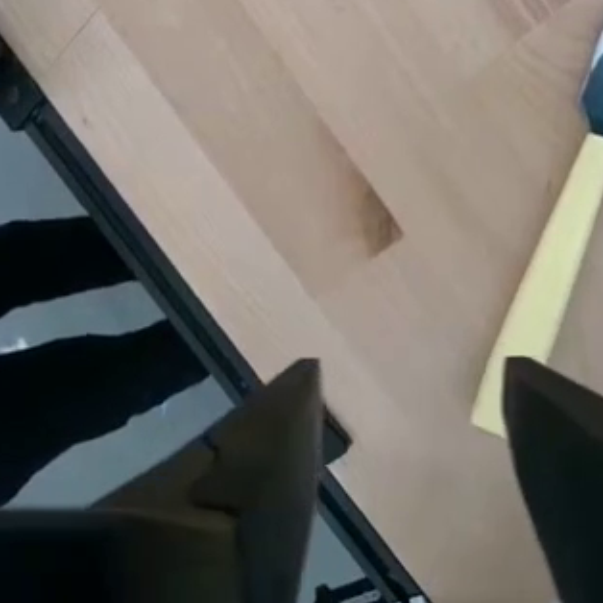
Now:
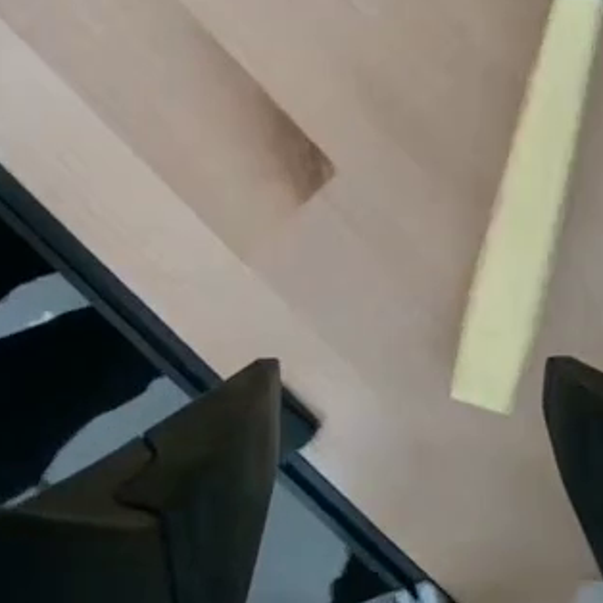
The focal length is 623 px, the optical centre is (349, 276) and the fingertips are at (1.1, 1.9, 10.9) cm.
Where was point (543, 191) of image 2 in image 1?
[563, 267]
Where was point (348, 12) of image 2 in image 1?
[434, 125]
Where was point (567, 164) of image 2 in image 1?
[582, 250]
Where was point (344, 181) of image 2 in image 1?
[409, 244]
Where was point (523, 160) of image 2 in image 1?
[550, 242]
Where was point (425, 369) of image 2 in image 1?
[448, 399]
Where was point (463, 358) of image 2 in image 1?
[484, 389]
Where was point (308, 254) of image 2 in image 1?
[368, 297]
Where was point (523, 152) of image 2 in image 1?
[551, 237]
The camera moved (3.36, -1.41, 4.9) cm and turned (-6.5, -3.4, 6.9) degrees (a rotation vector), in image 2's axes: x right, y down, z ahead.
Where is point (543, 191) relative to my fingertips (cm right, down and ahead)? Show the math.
In image 1: (563, 267)
Lens distortion: small
Corrected for the turn = (563, 267) rotated by (6.5, 3.4, -6.9) degrees = (601, 166)
Parallax in x = 601 - 543 = 58 px
Pixels from centre = 601 - 349 = 252 px
Depth = (focal length · move right - pixels from centre · move ahead) / parallax = (623 · 3.36 - 252 · 4.9) / 58 = (2093.28 - 1234.8) / 58 = 858.48 / 58 = 14.8 cm
Right of the camera = (x - centre x) · depth / focal length = (543 - 349) · 14.8 / 623 = 4.6 cm
Down from the camera = (y - centre y) · depth / focal length = (191 - 276) · 14.8 / 623 = -2.0 cm
From the fingertips = (right, down, depth) - fingertips = (4.6, -2.0, 14.8) - (1.1, 1.9, 10.9) = (3.5, -3.9, 3.9) cm
Would the fingertips close on that exact spot? no
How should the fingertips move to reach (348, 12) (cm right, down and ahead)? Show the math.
In image 1: (434, 125)
Lens distortion: small
Corrected for the turn = (434, 125) rotated by (6.5, 3.4, -6.9) degrees = (452, 34)
Parallax in x = 452 - 348 = 104 px
Pixels from centre = 452 - 349 = 103 px
Depth = (focal length · move right - pixels from centre · move ahead) / parallax = (623 · 3.36 - 103 · 4.9) / 104 = (2093.28 - 504.7) / 104 = 1588.58 / 104 = 15.3 cm
Right of the camera = (x - centre x) · depth / focal length = (348 - 349) · 15.3 / 623 = 0.0 cm
Down from the camera = (y - centre y) · depth / focal length = (12 - 276) · 15.3 / 623 = -6.5 cm
From the fingertips = (right, down, depth) - fingertips = (0.0, -6.5, 15.3) - (1.1, 1.9, 10.9) = (-1.1, -8.4, 4.4) cm
Would the fingertips close on that exact spot? no
